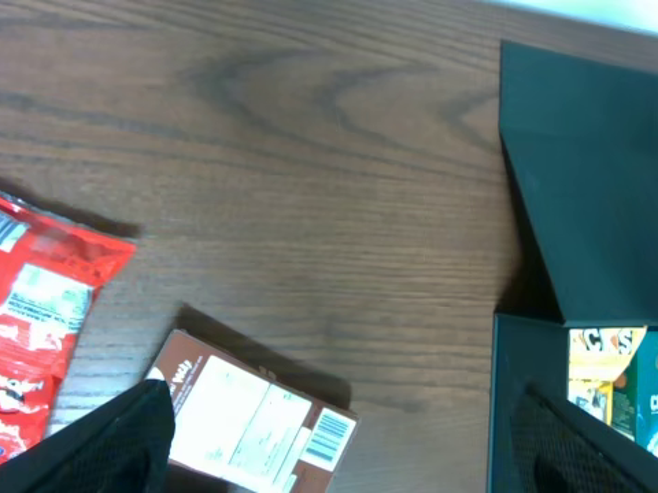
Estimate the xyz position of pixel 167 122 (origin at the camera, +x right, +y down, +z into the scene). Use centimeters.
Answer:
(-11.2, -8.6, 31.2)

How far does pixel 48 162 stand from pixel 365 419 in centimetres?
29.1

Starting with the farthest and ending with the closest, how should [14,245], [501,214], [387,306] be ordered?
[501,214] > [387,306] > [14,245]

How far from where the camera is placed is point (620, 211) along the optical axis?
37.7 cm

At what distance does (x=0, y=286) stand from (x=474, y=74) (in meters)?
0.38

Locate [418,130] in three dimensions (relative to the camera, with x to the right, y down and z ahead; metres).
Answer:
(0.074, -0.095, 0.366)

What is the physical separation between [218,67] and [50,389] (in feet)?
0.79

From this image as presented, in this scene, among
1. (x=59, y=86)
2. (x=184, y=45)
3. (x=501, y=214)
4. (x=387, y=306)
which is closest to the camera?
(x=59, y=86)

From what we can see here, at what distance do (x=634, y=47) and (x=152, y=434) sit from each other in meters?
0.54

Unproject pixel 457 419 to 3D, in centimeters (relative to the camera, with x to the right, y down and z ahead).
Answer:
(10.9, 14.7, 37.3)

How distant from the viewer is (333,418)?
315 mm

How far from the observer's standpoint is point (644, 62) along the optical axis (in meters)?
0.44

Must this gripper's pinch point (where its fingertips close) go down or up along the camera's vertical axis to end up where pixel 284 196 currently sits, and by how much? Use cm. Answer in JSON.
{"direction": "up", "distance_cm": 7.1}

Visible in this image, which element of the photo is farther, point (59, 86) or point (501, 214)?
point (501, 214)

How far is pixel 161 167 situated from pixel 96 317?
0.11 m

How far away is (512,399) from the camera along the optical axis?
36.0cm

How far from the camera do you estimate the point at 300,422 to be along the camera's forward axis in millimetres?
307

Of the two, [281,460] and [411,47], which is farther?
[411,47]

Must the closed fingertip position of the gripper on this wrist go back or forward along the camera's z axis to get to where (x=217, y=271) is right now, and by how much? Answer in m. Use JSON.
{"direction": "forward", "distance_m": 0.225}

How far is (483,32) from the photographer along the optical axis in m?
0.39

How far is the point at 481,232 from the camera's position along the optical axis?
0.38m

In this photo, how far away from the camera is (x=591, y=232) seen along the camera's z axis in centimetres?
35.4

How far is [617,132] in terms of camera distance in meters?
0.42

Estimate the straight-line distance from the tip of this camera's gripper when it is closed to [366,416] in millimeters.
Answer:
276

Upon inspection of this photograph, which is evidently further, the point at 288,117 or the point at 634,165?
the point at 634,165

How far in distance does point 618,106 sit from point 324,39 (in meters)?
0.30

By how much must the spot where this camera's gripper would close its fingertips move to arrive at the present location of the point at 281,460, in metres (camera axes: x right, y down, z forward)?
(-0.033, 0.112, 0.207)
